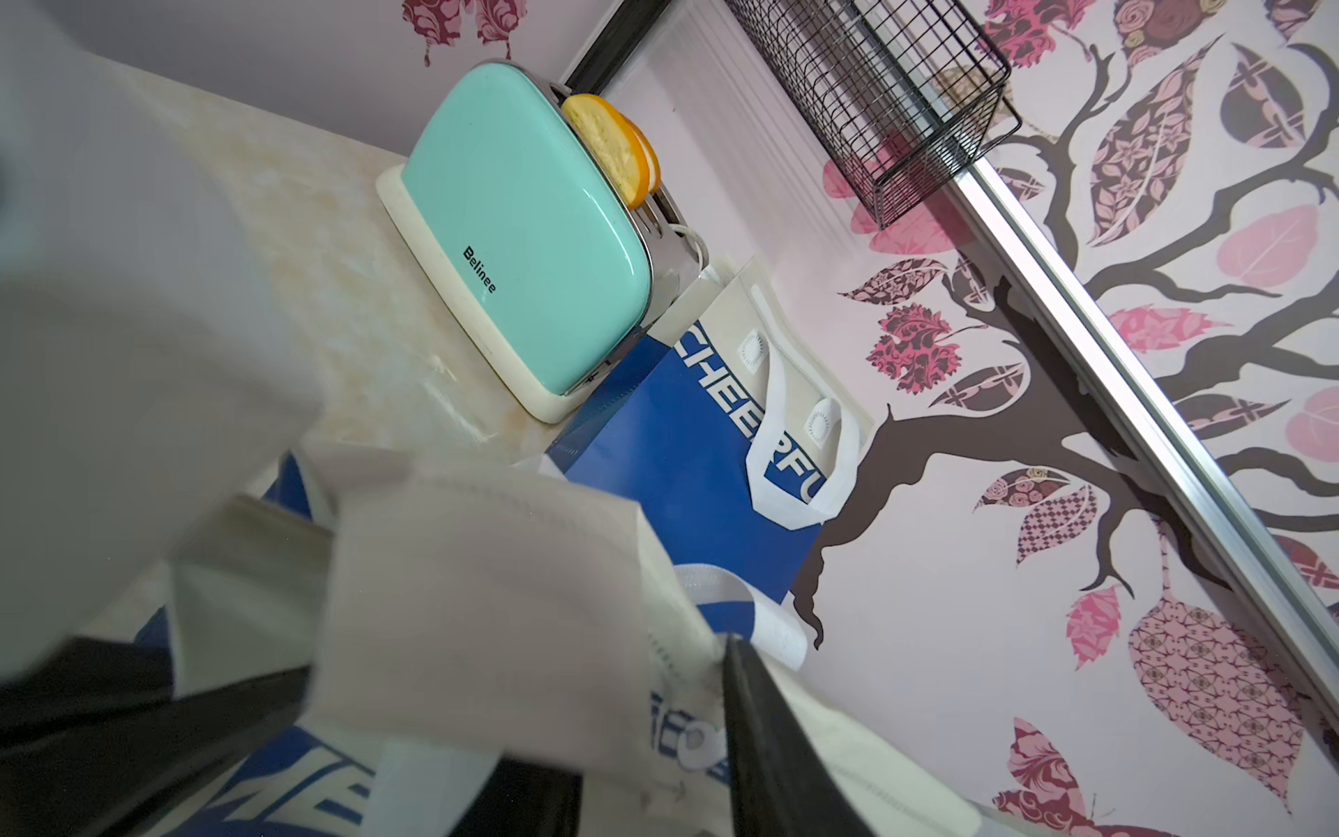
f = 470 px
I'm about to grab the toaster. How wide is it? Answer: Approximately 253 mm.
Can you tell how far the white handle near [778, 507] is from the camera? Answer: Approximately 356 mm.
What is the depth value of the toaster? Answer: Approximately 399 mm.
